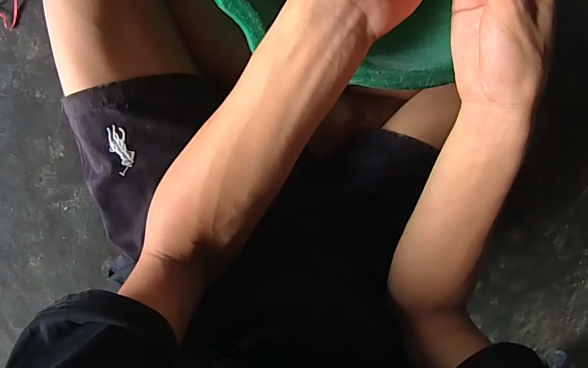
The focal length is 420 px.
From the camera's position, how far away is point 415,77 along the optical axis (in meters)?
0.382

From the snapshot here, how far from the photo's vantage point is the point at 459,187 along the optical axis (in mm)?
286

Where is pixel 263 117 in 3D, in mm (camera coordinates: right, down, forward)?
(-19, -41, 255)

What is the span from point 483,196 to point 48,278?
631 millimetres

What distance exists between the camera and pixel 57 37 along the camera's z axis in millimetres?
320

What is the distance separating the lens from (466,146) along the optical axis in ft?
0.875

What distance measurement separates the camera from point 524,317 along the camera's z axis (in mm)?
882

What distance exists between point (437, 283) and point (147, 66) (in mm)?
314

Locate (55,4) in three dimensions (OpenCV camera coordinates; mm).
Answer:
(-216, -155, 305)

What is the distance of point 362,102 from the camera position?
0.486 meters

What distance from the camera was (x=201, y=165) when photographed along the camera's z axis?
0.278 metres

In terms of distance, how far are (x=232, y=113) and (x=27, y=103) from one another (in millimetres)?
395

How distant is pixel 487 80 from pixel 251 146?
0.153m

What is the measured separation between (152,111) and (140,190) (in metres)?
0.070

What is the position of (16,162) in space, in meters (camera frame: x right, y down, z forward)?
(-0.399, -0.019, 0.507)

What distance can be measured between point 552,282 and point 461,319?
72.3 cm

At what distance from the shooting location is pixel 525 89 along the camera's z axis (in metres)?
0.212

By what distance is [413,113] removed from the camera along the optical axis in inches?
18.81
